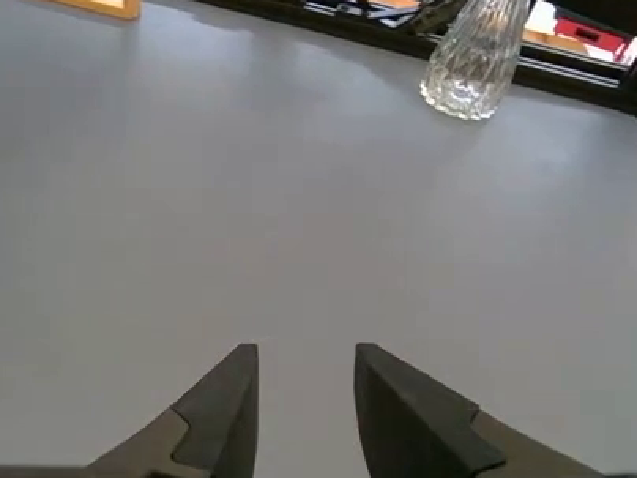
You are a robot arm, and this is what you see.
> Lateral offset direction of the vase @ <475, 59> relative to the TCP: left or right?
Right
